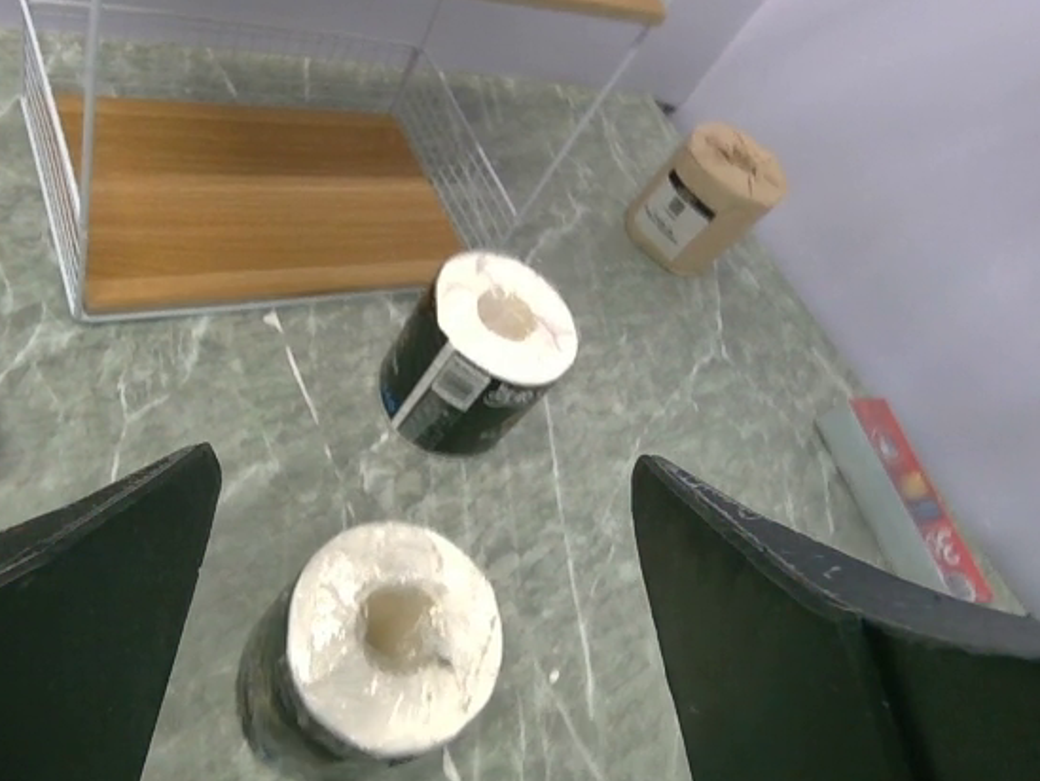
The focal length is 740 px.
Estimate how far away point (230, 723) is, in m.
0.363
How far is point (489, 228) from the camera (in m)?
0.658
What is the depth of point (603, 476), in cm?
55.5
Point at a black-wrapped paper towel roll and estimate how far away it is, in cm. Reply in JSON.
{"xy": [370, 664], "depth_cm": 30.4}
